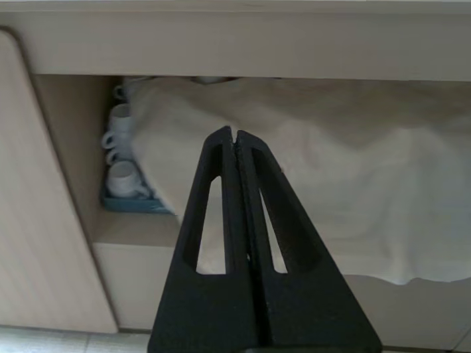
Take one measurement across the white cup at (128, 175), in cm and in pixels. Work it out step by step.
Actual span ~ 7.5 cm
Edges: (128, 161), (128, 198)
Span in pixels = 198 - 161 = 37 px
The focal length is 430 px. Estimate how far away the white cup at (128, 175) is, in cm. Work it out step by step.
Depth = focal length * actual span / span in pixels = 430 * 7.5 / 37 = 87.2 cm
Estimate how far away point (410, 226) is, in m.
0.780
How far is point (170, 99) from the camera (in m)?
0.839
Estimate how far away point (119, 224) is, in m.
0.881
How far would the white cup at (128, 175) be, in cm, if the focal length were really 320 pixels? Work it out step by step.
Depth = focal length * actual span / span in pixels = 320 * 7.5 / 37 = 64.9 cm
